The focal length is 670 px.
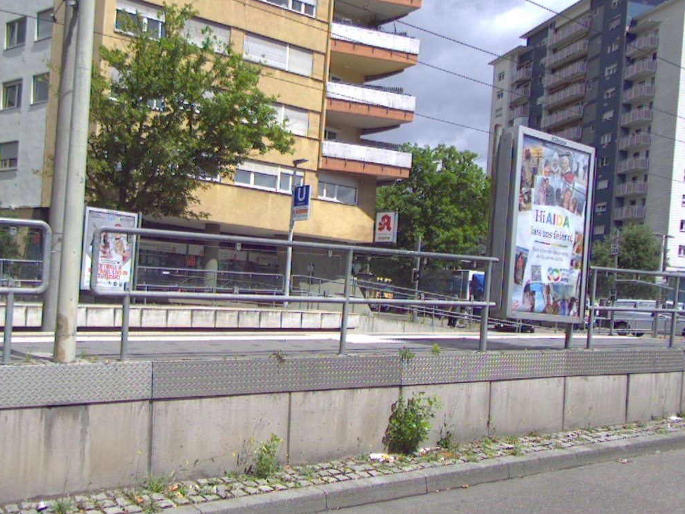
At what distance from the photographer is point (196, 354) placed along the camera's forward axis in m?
5.00

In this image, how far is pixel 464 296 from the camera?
269 inches

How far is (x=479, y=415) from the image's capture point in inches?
268

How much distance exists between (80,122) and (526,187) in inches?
186

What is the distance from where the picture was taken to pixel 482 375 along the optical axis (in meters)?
6.76

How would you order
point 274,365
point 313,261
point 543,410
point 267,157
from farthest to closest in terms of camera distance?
point 313,261 > point 267,157 > point 543,410 > point 274,365

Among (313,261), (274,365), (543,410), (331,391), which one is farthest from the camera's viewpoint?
(313,261)

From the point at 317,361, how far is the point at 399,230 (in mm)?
36716

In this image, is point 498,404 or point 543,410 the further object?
point 543,410

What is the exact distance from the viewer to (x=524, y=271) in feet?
24.1

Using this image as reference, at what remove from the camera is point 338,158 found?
33733mm

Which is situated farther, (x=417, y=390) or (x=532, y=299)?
(x=532, y=299)

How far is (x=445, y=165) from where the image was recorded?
44996mm

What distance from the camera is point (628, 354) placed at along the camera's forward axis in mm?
8470

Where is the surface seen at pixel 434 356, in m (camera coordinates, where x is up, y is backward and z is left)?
(-0.88, -6.33, -0.82)

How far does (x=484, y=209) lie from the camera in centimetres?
709

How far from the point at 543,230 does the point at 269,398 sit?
12.6 ft

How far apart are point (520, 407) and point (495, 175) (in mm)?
2274

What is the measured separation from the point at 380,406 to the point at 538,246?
266 centimetres

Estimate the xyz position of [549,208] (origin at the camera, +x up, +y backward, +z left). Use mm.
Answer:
(484, -7642, -2140)

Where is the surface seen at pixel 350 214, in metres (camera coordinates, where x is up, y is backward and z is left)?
(2.04, -34.72, -0.27)

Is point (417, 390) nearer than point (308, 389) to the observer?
No

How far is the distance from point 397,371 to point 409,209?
36098 mm
